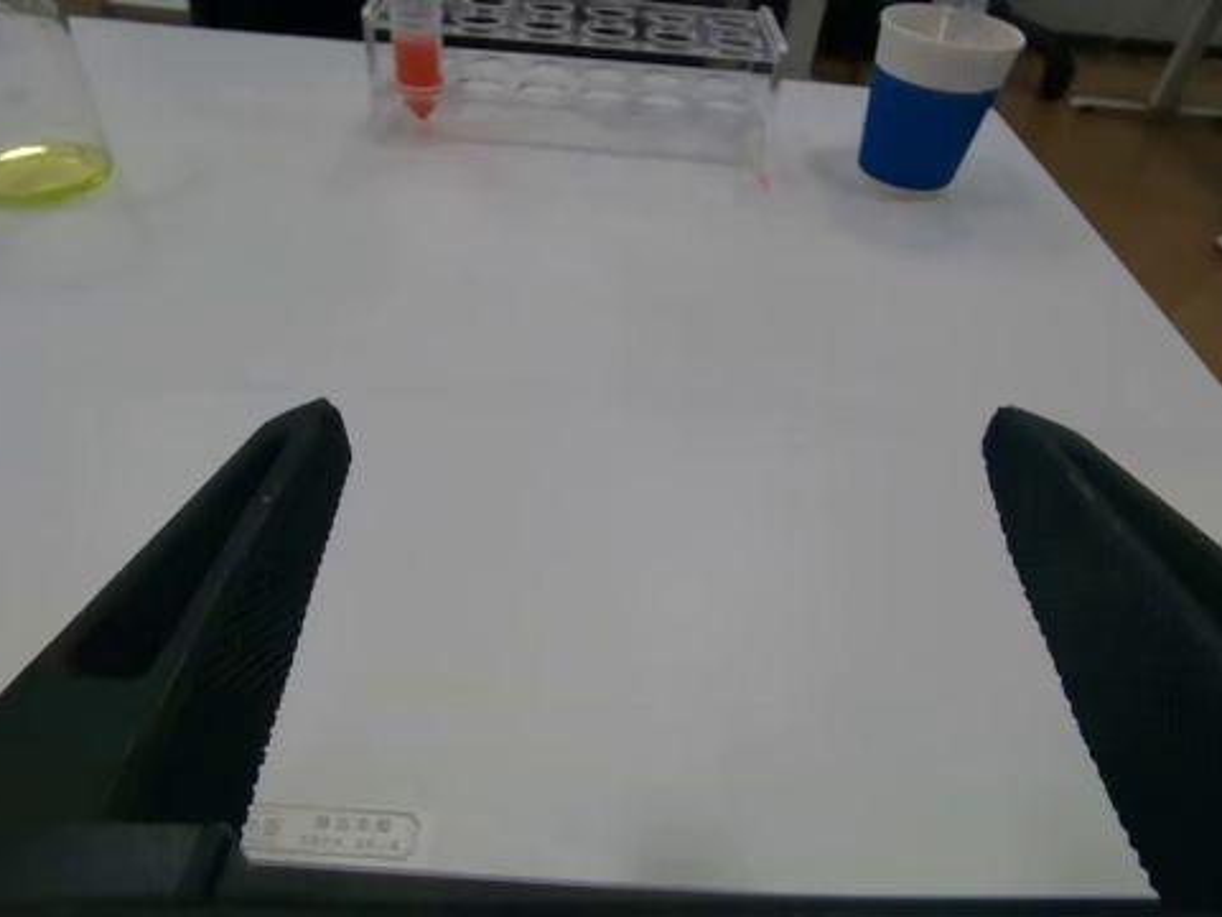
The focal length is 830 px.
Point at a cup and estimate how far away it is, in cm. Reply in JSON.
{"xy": [948, 49], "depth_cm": 42.9}
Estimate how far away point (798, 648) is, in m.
0.263
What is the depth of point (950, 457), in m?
0.335
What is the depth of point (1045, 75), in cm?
267.8
